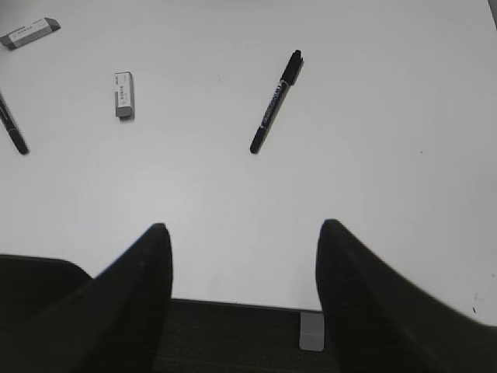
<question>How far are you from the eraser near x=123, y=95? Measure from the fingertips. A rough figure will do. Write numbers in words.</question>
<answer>three hundred fourteen millimetres</answer>
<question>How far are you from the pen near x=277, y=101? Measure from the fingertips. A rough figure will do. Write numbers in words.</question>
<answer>two hundred eighty-six millimetres</answer>
